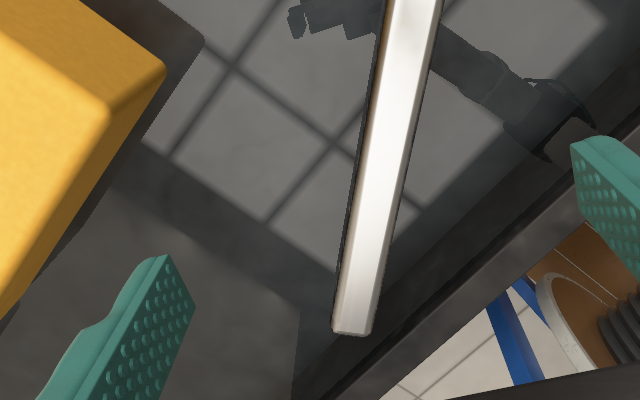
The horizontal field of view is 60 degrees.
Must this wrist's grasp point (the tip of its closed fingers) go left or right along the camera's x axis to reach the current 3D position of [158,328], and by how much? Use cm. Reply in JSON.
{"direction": "left", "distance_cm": 5.4}

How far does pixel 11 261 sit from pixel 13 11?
0.136m

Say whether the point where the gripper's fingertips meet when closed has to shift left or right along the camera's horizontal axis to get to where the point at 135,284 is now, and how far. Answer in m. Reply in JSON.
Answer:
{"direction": "left", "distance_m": 0.061}

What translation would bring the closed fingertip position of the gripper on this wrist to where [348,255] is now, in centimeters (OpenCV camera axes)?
(0.8, 3.2, 25.2)

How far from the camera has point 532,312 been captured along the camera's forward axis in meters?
1.479

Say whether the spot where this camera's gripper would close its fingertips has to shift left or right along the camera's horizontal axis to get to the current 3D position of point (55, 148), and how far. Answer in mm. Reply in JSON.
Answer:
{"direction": "left", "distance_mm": 147}

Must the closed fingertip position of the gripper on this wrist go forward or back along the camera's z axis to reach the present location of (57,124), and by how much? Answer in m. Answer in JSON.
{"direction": "forward", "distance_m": 0.122}

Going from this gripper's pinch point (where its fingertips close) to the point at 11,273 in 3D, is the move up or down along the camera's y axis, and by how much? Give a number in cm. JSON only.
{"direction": "down", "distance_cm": 3.4}

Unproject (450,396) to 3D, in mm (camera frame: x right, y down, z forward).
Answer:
(385, 580, 1623)

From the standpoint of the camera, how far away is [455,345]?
1539 mm

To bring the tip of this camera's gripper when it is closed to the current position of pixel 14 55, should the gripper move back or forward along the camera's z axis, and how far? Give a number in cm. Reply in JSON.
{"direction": "forward", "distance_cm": 10.8}

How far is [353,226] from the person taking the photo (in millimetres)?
394

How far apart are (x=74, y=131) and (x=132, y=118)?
0.242ft

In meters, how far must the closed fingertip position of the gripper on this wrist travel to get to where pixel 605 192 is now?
0.060

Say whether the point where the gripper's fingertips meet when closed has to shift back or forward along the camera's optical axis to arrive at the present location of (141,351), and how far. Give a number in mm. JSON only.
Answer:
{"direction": "back", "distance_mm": 21}

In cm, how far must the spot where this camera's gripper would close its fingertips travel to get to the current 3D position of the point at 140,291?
6.2

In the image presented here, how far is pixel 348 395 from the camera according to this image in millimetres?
480

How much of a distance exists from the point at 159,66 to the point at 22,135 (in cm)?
10.4

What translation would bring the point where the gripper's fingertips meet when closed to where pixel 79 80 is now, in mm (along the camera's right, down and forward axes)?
(-133, -68, 122)

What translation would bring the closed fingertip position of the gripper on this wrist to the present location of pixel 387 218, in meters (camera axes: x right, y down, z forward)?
(0.035, 0.004, 0.237)
